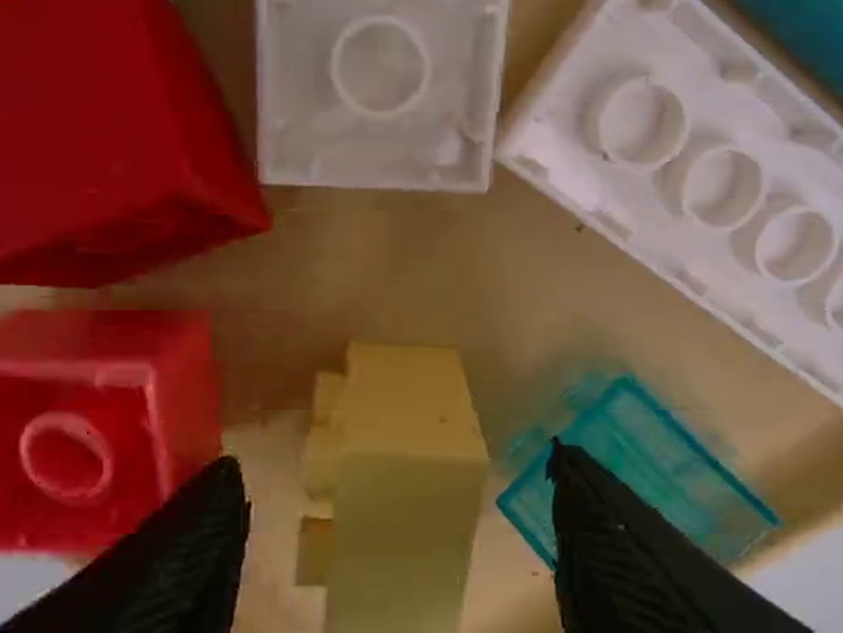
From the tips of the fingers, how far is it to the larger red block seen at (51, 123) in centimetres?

Something like 6.9 centimetres.

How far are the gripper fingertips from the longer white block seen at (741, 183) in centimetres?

I estimate 6.8 centimetres.

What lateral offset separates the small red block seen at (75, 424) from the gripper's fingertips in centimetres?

4.3 centimetres left, approximately.

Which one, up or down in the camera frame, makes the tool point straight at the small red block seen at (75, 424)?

Up, in the camera frame.

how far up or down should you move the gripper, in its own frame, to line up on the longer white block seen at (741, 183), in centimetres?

You'd move 4.5 centimetres up.

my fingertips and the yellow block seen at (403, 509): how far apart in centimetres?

2.0 centimetres from the fingertips.

